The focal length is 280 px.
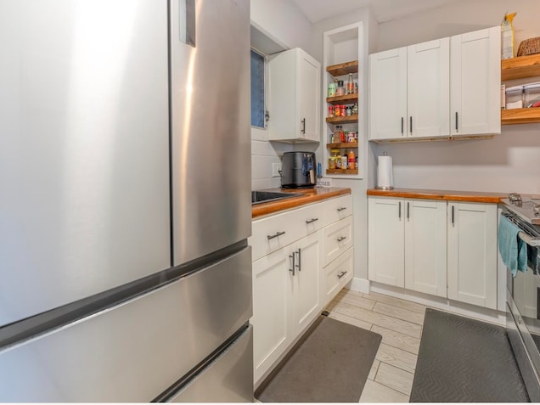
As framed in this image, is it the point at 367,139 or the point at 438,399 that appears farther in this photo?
the point at 367,139

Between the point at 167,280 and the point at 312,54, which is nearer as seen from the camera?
the point at 167,280

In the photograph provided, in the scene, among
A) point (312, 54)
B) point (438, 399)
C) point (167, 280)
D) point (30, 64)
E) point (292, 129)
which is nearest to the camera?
point (30, 64)

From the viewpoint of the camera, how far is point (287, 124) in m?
2.29

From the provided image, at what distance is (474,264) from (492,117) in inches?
42.1

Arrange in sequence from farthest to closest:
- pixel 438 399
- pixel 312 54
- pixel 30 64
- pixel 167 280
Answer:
pixel 312 54
pixel 438 399
pixel 167 280
pixel 30 64

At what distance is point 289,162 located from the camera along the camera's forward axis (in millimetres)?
2244

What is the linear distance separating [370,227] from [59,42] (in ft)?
7.74

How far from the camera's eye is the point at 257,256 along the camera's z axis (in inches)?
49.5

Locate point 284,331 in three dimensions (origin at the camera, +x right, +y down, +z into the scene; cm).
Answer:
(8, 69, 148)

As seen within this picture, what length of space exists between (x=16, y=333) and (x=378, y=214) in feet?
7.71

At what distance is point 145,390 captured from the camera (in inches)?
26.7

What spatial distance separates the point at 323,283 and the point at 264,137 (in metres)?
1.25

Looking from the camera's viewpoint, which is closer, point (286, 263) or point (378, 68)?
point (286, 263)

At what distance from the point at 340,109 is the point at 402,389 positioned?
214 cm

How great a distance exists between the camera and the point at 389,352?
167 cm

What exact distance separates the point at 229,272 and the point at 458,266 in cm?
195

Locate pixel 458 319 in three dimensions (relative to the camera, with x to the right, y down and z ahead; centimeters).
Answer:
(140, 87, 205)

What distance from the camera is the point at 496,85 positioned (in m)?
1.97

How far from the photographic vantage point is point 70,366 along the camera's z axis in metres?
0.54

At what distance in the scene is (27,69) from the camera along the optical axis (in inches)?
18.4

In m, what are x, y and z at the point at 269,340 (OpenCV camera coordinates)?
(0.00, 0.67, 1.36)

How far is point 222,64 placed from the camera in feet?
2.84
